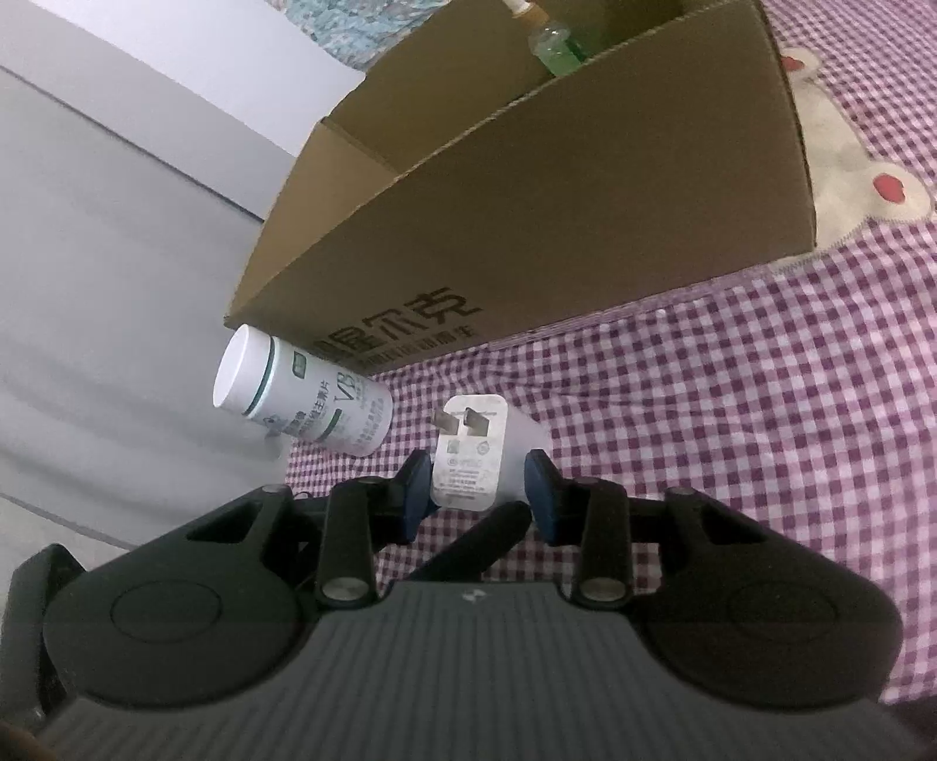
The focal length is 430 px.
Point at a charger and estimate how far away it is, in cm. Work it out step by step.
Location: (486, 437)
Edge pixels: (490, 507), (492, 394)
Apparent span = √((492 - 490)² + (507 - 394)²) = 113 px
Actual span ≈ 4.1 cm
Depth = focal length × actual span / apparent span = 430 × 4.1 / 113 = 15.6 cm
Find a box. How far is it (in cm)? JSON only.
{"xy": [469, 199], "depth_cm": 15.7}
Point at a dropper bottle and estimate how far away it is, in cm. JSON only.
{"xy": [551, 40], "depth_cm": 22.7}
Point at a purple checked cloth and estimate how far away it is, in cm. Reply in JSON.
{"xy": [782, 392], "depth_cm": 13.6}
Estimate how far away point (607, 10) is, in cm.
23.2
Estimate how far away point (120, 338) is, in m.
0.803
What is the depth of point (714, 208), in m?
0.142
